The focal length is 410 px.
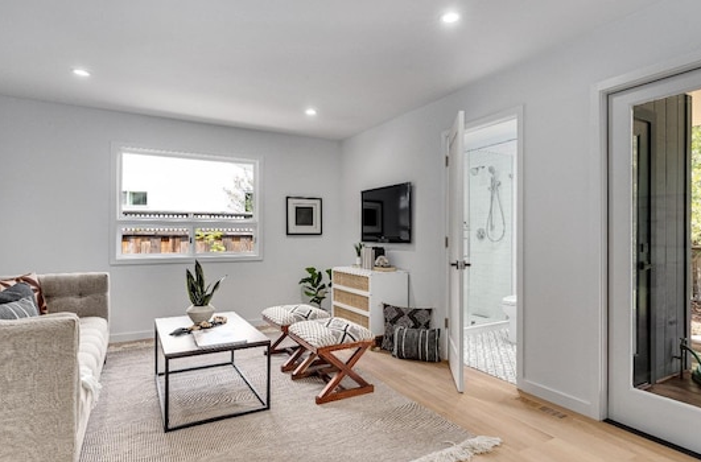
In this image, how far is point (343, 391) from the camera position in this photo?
9.34 feet

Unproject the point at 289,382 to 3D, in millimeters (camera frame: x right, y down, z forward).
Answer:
(-458, 1160, 3121)

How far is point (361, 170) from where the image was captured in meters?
5.11

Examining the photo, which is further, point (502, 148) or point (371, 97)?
point (502, 148)

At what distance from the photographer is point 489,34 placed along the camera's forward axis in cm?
254

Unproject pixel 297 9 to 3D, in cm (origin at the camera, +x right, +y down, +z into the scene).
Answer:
(-29, -126, 234)

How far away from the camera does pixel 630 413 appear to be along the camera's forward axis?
7.52ft

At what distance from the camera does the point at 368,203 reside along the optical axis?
4.81 metres

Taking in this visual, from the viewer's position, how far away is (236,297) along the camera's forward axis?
4932mm

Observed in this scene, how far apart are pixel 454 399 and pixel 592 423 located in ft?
2.77

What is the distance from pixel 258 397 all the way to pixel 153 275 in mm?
2403

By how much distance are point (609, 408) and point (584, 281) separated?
79 cm

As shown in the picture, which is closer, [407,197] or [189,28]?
[189,28]

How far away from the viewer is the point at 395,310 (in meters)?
3.94

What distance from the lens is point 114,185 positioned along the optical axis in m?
4.39

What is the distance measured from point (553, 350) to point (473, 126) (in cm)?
185

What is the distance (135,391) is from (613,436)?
10.3 feet

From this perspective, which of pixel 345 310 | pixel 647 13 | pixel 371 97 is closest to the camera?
pixel 647 13

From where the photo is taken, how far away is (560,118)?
2654 millimetres

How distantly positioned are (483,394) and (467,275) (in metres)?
2.40

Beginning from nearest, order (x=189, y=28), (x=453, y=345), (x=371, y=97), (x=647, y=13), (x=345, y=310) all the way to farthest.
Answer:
(x=647, y=13), (x=189, y=28), (x=453, y=345), (x=371, y=97), (x=345, y=310)

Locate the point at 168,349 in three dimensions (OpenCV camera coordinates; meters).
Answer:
(-1.07, 0.70, 2.46)
